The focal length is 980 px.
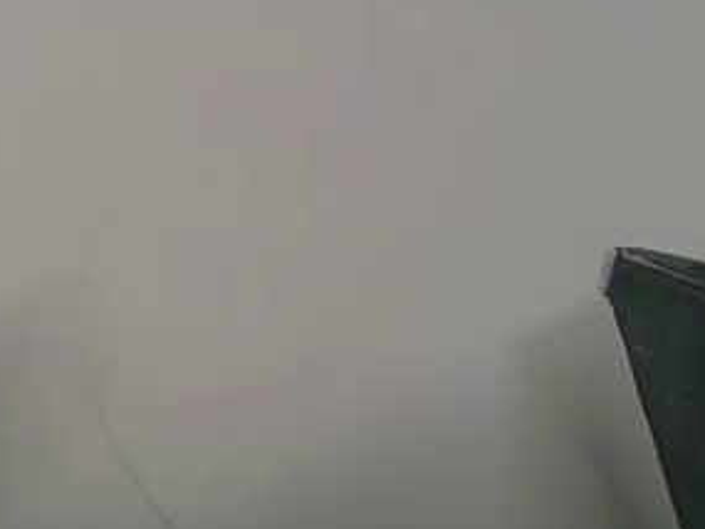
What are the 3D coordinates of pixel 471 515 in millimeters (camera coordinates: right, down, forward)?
(12, 26, 108)

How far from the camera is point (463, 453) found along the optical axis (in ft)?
0.37

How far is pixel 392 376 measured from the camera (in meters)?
0.12

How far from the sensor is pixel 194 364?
11.5cm

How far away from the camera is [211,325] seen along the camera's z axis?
118mm

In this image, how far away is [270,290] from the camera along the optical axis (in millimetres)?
122

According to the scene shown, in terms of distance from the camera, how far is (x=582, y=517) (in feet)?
0.35

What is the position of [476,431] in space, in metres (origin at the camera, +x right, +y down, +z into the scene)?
(0.013, 0.018, 0.113)

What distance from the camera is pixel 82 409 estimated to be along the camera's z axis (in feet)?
0.36

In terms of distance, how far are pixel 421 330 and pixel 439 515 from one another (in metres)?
0.02

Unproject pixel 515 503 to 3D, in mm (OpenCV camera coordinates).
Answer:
(17, 25, 109)

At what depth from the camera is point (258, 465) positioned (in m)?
0.11

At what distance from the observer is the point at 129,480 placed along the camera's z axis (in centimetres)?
10.8

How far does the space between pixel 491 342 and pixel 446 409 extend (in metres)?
0.01
